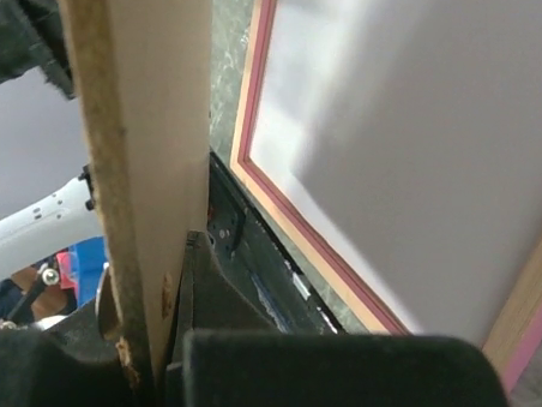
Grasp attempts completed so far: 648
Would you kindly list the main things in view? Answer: Pale framed panel, wooden board, dark gripper parts, white curved part, blue object
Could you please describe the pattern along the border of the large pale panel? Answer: The border has parallel stripes of light tan and pinkish red.
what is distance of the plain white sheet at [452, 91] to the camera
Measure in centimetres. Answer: 32.7
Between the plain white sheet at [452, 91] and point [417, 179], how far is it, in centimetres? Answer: 6.3
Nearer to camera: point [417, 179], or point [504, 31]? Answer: point [504, 31]
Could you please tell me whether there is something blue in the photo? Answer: Yes, there is.
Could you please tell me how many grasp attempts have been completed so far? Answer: 648 grasp attempts
